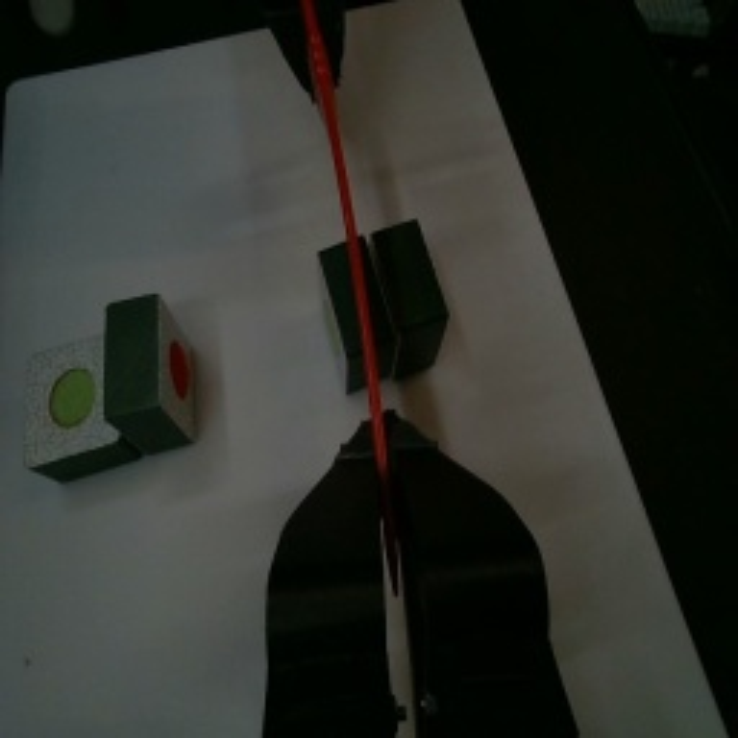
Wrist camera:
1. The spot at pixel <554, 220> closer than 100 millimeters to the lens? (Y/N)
N
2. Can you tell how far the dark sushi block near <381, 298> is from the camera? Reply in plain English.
Approximately 167 millimeters.
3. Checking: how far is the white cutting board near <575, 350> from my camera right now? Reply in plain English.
Approximately 202 millimeters.
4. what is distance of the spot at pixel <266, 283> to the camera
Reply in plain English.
214 millimeters, roughly.
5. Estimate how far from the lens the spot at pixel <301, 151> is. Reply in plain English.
238 millimeters, roughly.
